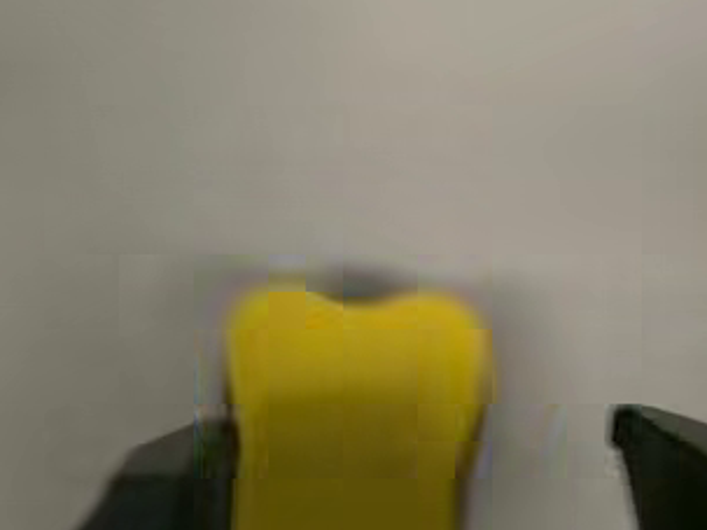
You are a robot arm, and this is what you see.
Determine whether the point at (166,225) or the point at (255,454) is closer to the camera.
I'd say the point at (255,454).
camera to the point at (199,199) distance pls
Around 0.147 m.
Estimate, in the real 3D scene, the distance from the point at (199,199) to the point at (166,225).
Just about 0.007 m.
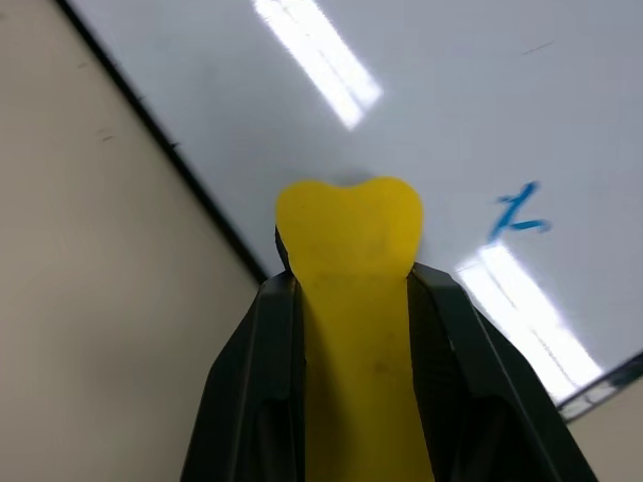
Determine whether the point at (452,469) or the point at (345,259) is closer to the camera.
I'd say the point at (452,469).
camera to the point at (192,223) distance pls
Around 0.129 m.
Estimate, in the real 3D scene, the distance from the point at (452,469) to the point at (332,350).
Just about 0.030 m.
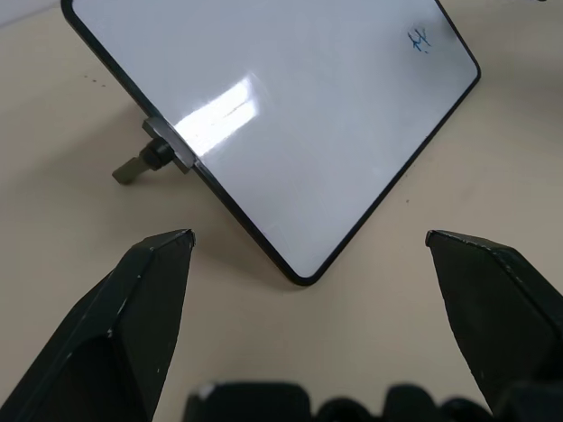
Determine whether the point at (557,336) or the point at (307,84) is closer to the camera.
I'd say the point at (557,336).
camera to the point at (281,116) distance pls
Around 0.217 m.
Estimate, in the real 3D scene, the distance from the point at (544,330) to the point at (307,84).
Just about 0.199 m.
